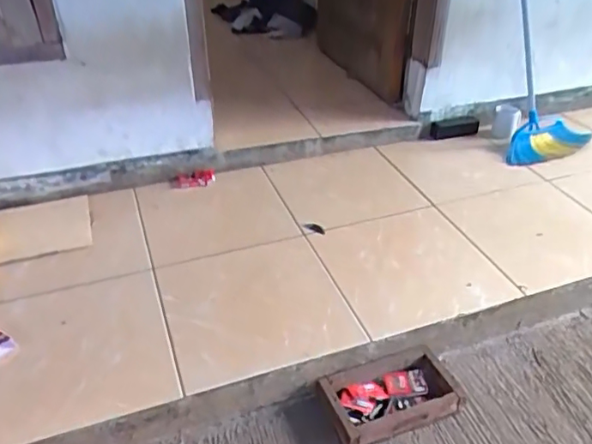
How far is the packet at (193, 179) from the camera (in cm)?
160.9
